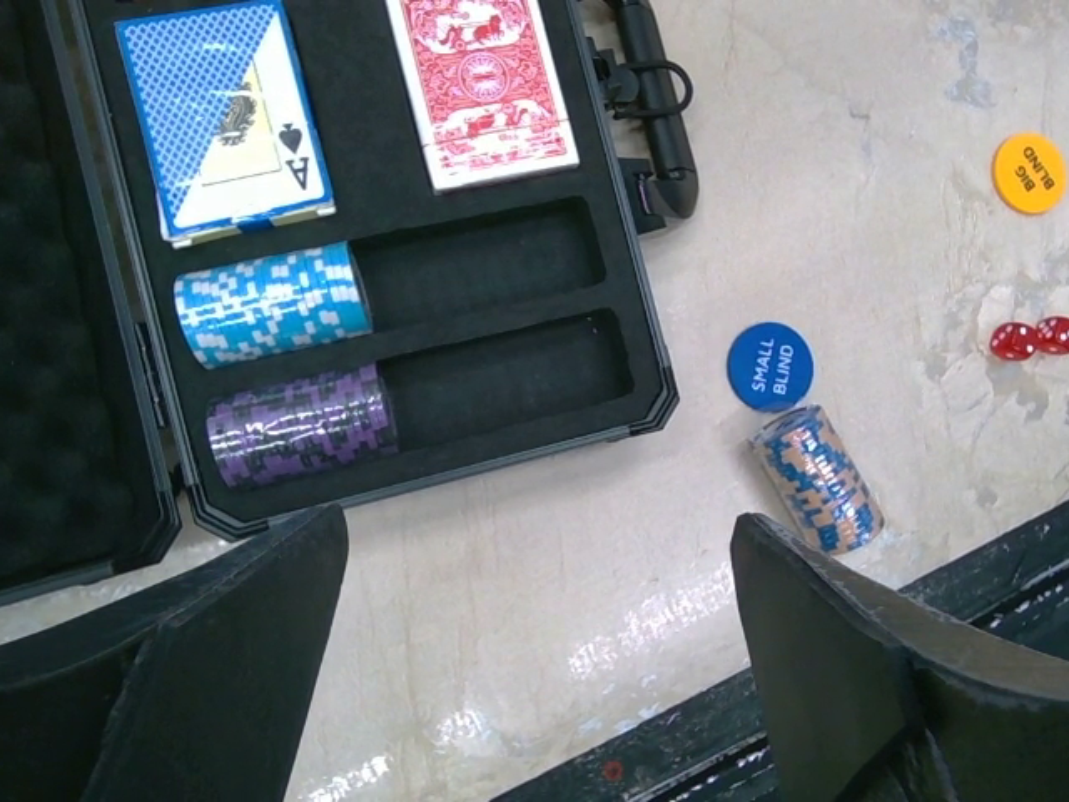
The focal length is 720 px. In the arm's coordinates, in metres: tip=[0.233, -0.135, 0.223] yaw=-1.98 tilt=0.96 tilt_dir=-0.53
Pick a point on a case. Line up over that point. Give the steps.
Case: pixel (35, 388)
Going straight down, the gripper lands at: (481, 499)
Offset right in the image: about -0.173 m
Offset up in the image: about 0.042 m
Image right, in the arm's axes = (cos(yaw), sin(yaw)) = (cos(-1.98), sin(-1.98)) = (-0.398, -0.917)
Image up, in the arm's axes = (-sin(yaw), cos(yaw)) = (0.917, -0.398)
Move = offset right * image right + offset up * image up = -0.173 * (-0.398, -0.917) + 0.042 * (0.917, -0.398) = (0.107, 0.142) m
Target = tip + move = (0.233, -0.135) + (0.107, 0.142) = (0.340, 0.007) m
Distance to move = sqrt(0.107^2 + 0.142^2) = 0.178 m
Lined up before moving (within 0.02 m)? 0.178 >= 0.02, so no
